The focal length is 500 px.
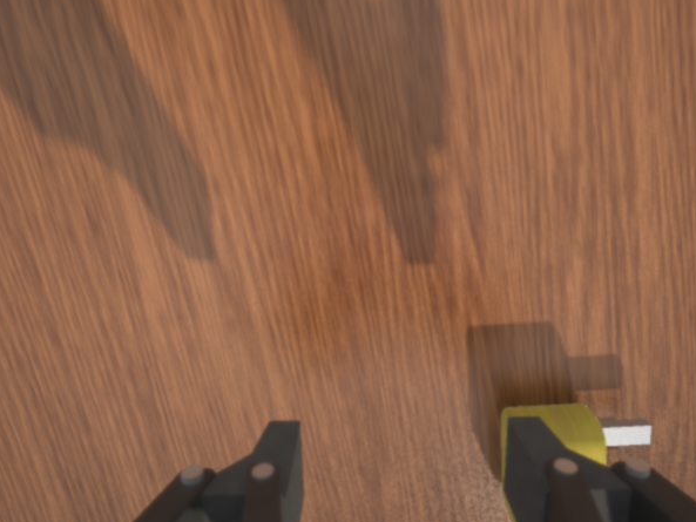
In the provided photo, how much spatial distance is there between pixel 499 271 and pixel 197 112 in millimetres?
103

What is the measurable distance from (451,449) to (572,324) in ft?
0.192

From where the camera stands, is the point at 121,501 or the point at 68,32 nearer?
the point at 68,32

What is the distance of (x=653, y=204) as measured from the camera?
0.149m

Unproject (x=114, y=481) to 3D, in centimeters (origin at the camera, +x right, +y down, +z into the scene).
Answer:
(-8.3, 7.9, 18.1)

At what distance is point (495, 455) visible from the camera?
0.564ft

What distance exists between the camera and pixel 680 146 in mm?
144

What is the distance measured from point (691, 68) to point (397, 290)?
0.104 meters

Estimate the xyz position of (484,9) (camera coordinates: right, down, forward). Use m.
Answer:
(0.038, -0.069, 0.138)

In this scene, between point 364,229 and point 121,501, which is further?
point 121,501

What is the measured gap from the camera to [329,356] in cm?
16.5

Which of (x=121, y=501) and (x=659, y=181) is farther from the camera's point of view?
(x=121, y=501)

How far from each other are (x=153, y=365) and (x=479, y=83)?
13.6cm

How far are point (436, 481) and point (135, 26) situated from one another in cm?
17.3

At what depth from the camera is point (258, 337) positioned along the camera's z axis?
16.5 cm

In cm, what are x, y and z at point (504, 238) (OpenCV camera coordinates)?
(4.8, -0.7, 15.3)

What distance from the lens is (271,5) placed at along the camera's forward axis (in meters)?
0.140

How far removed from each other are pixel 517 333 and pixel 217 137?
0.111 meters

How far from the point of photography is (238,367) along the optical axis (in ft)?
0.551

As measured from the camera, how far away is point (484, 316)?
16.0cm

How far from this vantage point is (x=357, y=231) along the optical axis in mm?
155
